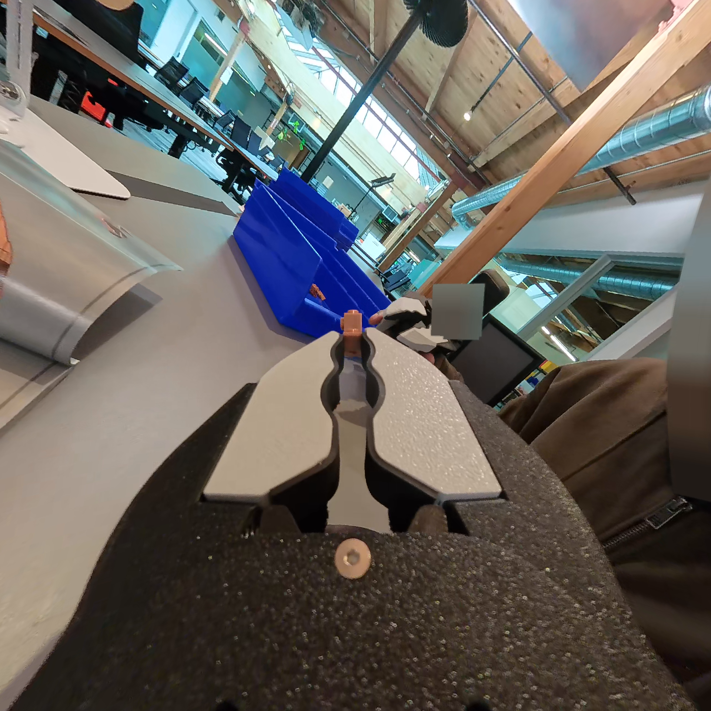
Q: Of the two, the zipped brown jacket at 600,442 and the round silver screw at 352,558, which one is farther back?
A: the zipped brown jacket
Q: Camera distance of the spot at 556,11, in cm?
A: 158.8 cm
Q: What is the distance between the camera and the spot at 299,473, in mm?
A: 68 mm
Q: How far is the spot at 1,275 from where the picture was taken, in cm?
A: 12.4 cm
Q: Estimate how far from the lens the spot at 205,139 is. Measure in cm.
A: 270.4 cm
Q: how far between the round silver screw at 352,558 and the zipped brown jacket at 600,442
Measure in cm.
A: 37.5 cm
